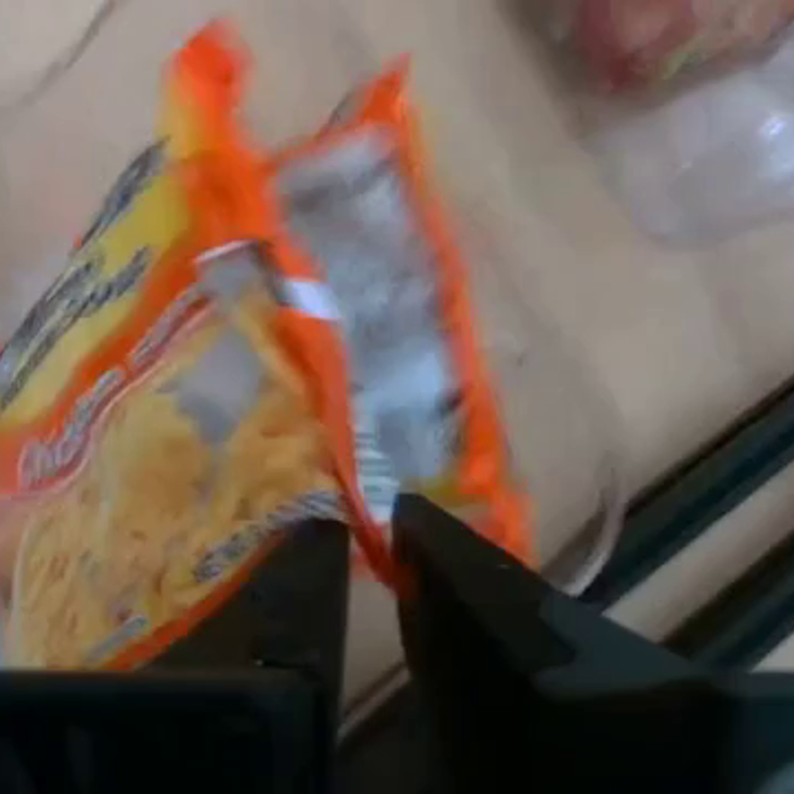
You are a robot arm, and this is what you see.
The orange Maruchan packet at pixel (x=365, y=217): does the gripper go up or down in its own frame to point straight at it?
up

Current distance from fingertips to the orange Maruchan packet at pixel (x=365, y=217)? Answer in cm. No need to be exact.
~6 centimetres

